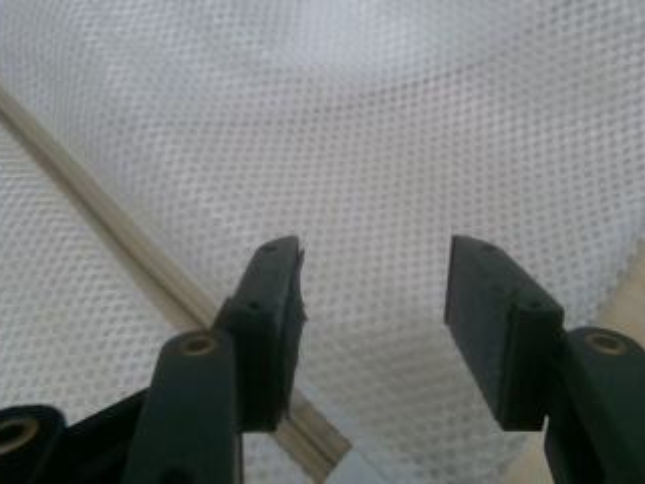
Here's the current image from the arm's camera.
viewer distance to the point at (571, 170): 0.16 metres.
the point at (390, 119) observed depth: 0.19 metres.
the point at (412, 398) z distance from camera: 0.14 metres.
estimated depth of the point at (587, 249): 0.14 metres.
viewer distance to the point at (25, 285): 0.17 metres.
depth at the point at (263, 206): 0.18 metres.
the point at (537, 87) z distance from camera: 0.18 metres.
